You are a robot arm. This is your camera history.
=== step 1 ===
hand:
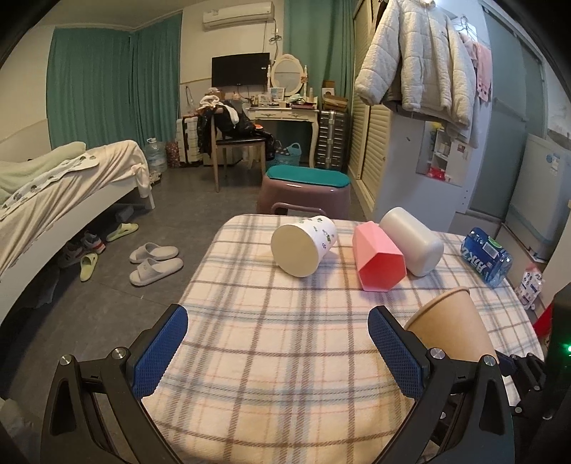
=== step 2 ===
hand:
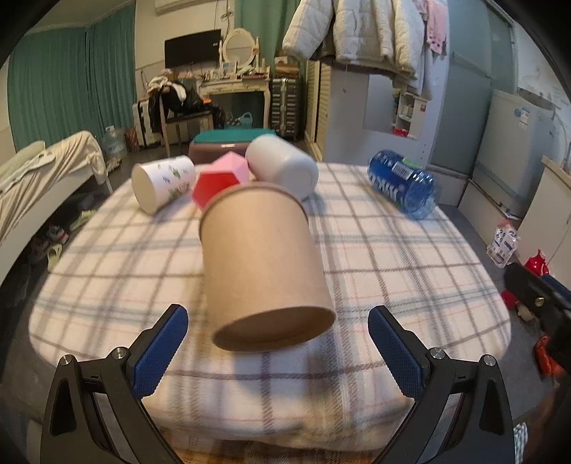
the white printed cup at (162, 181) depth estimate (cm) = 24.6
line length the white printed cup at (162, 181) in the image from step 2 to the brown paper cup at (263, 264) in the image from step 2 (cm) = 21.3
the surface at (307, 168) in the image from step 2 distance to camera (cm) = 25.3
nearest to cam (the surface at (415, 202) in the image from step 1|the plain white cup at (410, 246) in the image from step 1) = plain white cup at (410, 246) in the image from step 1
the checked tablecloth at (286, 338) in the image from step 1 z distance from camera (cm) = 21.1
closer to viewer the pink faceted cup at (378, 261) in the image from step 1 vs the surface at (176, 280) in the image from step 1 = pink faceted cup at (378, 261) in the image from step 1
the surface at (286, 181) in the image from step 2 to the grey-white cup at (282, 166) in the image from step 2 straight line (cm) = 2.0
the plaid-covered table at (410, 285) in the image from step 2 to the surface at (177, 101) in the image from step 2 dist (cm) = 185.7
